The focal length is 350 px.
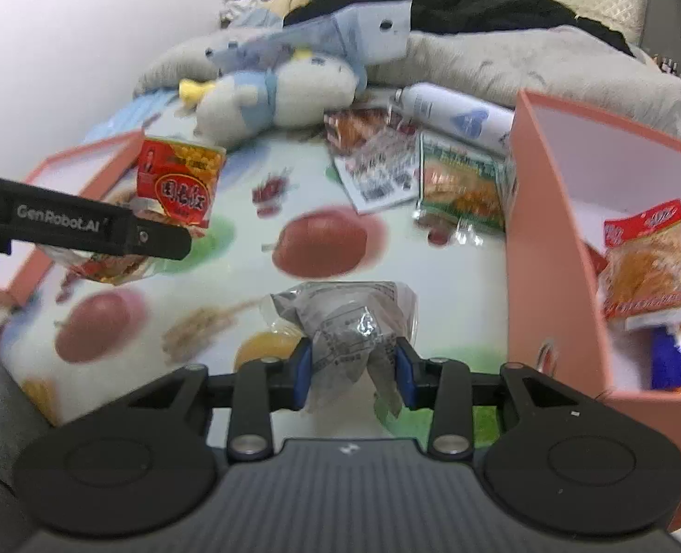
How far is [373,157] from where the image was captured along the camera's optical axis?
371mm

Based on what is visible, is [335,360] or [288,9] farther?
[288,9]

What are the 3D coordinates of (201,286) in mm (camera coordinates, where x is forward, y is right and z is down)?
(283, -121, 9)

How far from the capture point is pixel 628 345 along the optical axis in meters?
0.197

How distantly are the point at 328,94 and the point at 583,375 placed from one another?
0.417m

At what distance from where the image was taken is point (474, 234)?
30.3 centimetres

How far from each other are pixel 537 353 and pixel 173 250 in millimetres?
195

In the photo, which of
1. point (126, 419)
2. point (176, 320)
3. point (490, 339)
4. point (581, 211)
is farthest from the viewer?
point (581, 211)

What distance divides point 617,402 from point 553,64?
0.630 m

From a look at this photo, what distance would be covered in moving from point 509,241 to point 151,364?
1.020 ft

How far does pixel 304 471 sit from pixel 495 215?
0.317 m

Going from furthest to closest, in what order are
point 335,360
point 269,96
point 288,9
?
point 288,9 > point 269,96 > point 335,360

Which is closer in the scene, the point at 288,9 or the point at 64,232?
the point at 64,232

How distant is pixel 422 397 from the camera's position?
9.4 cm

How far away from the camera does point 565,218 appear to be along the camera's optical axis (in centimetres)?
14.3

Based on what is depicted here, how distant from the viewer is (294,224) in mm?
330

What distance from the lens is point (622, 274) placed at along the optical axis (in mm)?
227

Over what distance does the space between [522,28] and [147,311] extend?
87.6 cm

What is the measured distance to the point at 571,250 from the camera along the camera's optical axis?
0.430 ft

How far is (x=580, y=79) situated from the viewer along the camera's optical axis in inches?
15.93

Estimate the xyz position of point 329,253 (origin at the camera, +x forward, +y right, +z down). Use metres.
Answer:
(0.302, -0.010, -0.020)

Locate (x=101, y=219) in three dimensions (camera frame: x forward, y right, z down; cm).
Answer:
(10.5, -8.9, -2.0)

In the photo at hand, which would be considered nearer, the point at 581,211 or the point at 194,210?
the point at 194,210
